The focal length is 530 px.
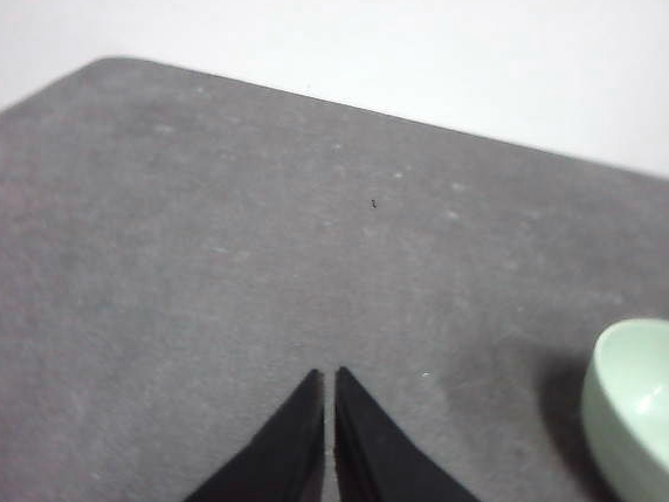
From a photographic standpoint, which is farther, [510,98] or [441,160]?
[510,98]

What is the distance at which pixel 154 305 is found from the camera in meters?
0.305

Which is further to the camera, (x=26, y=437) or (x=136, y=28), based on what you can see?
(x=136, y=28)

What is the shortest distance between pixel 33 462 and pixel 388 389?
0.561ft

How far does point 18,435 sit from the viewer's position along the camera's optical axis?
22.1cm

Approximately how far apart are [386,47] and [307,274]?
0.416 metres

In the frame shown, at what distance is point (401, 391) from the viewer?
0.960 ft

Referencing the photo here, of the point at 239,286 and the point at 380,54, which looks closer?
the point at 239,286

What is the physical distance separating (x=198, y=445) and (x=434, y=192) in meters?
0.369

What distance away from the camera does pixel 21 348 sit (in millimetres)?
259

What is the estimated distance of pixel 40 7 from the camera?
0.650m

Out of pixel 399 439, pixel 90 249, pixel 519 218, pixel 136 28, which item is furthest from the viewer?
pixel 136 28

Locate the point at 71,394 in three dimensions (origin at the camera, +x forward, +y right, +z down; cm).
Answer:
(24.4, -12.1, 6.6)

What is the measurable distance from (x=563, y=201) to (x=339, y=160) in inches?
9.99

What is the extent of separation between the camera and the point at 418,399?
0.952 ft

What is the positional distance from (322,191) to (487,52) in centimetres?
33.9

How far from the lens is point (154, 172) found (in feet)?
1.435

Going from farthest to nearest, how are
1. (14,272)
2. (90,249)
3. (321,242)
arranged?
(321,242)
(90,249)
(14,272)

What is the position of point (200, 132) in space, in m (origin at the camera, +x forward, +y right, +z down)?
(0.529, -0.133, -0.118)

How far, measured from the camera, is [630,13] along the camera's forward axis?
0.641m

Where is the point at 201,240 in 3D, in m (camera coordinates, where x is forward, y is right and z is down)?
(0.371, -0.093, -0.007)

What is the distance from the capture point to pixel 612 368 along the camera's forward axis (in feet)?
0.951

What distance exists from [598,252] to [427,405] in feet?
0.988
